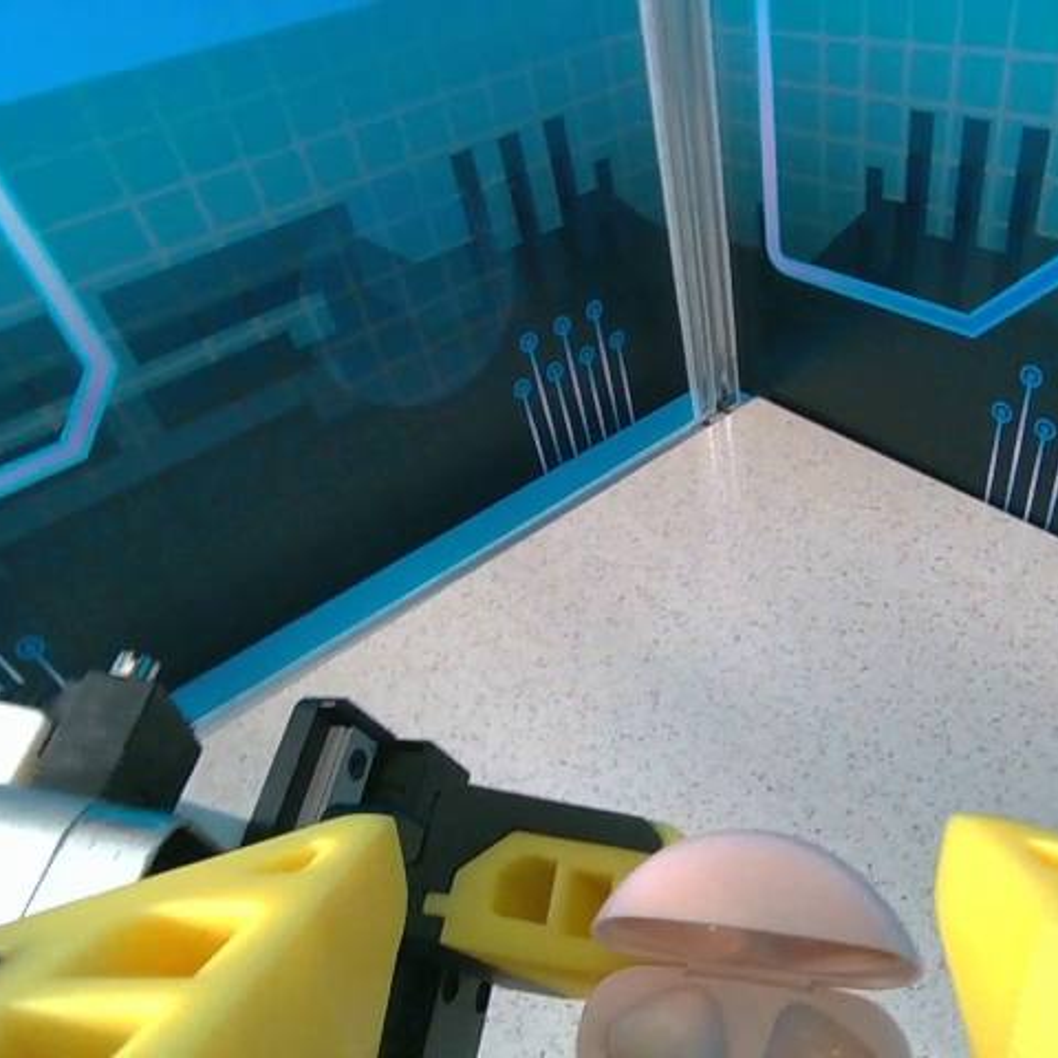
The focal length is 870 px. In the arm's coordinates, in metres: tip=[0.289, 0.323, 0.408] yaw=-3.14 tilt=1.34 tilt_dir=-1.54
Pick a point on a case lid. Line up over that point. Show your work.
Case lid: at (737, 902)
Spot straight below the gripper: (709, 1041)
Offset right in the picture ≈ 0.006 m
Offset up in the picture ≈ 0.011 m
Picture right, in the arm's axes = (cos(yaw), sin(yaw)) = (cos(-3.14), sin(-3.14)) = (-1.000, -0.002)
Picture up, in the arm's axes = (-sin(yaw), cos(yaw)) = (0.002, -1.000)
Move = offset right × picture right + offset up × picture up = 0.006 × (-1.000, -0.002) + 0.011 × (0.002, -1.000) = (-0.006, -0.011) m
New position = tip + move = (0.289, 0.323) + (-0.006, -0.011) = (0.283, 0.312) m
Length of the move = √((-0.006)² + (-0.011)²) = 0.013 m
Lined up already (within 0.02 m)? 0.013 < 0.02, so yes
